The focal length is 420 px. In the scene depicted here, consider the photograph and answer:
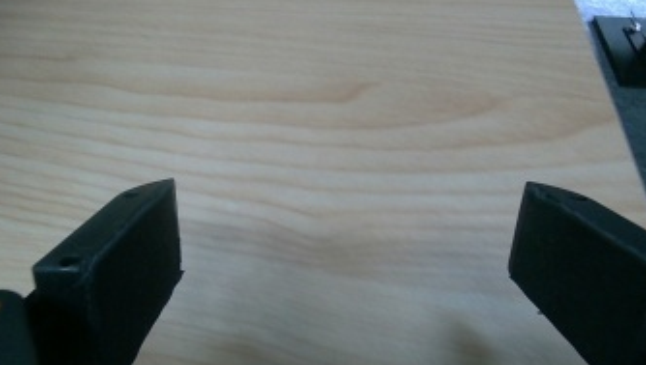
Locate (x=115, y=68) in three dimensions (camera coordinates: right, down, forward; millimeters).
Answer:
(-92, -50, 181)

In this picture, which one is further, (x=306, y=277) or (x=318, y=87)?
(x=318, y=87)

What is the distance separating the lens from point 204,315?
114mm

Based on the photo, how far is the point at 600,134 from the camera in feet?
0.503

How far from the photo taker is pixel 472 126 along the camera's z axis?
15.6cm

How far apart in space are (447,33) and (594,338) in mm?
150

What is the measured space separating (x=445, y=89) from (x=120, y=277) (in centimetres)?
14.0

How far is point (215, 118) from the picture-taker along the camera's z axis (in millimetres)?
161

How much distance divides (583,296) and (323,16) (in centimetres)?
16.6

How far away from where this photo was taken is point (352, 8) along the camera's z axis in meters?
0.206

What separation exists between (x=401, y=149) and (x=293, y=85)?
2.10 inches

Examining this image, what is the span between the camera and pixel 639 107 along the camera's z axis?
1082 mm

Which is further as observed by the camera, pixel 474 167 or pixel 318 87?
pixel 318 87

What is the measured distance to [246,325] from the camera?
113 millimetres

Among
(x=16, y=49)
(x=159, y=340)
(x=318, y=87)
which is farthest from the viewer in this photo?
(x=16, y=49)

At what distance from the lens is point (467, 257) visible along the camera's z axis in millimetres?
125

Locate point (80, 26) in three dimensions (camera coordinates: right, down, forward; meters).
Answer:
(-0.120, -0.078, 0.202)

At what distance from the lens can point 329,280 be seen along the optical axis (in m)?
0.120

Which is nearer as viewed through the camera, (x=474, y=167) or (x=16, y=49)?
(x=474, y=167)

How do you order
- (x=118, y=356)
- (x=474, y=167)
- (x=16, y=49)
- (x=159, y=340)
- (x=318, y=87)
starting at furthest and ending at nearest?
(x=16, y=49) > (x=318, y=87) > (x=474, y=167) > (x=159, y=340) > (x=118, y=356)

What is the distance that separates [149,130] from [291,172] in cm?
5.9

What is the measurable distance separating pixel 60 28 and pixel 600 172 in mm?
241

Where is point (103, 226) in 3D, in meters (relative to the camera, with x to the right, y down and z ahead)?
(-0.038, 0.008, 0.072)
